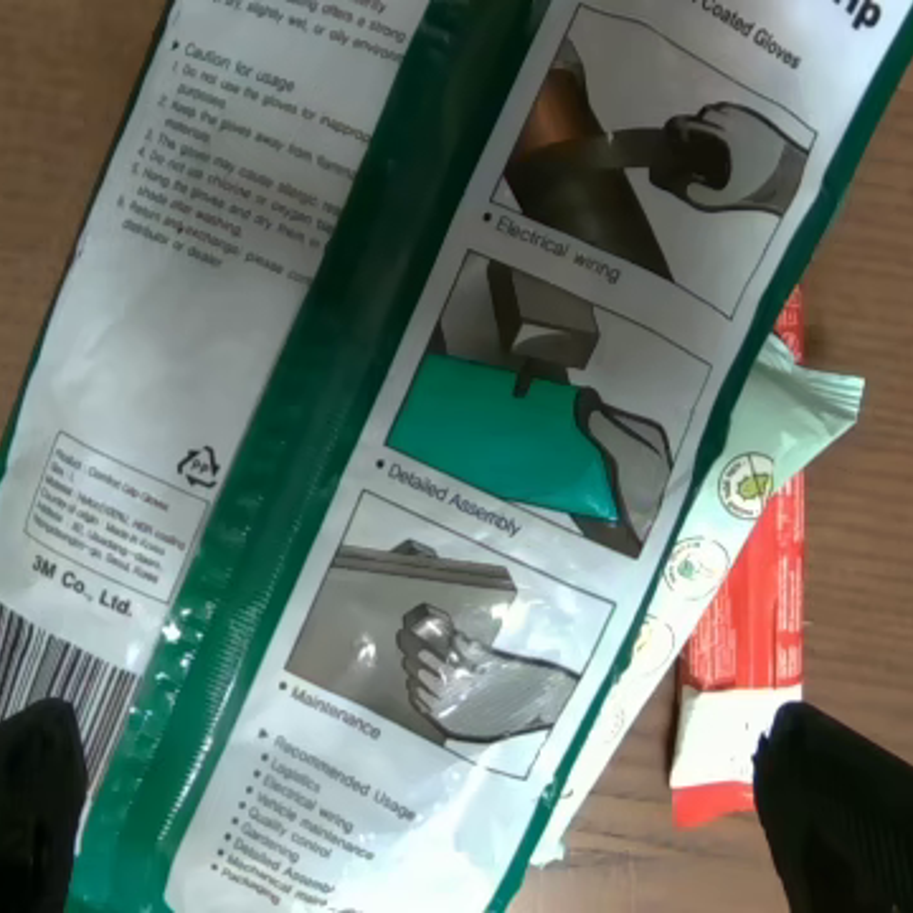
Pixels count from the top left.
What direction should the gripper shift laterally to get farther from the teal pack @ (310, 559)? Answer: right
If the teal pack @ (310, 559) marks the destination, how far should the barcode @ (29, 668) travel left/right, up/down and forward/back as the camera sees it? Give it in cm. Roughly is fine. Count right and down and forward as positive. Answer: [+6, -2, -1]
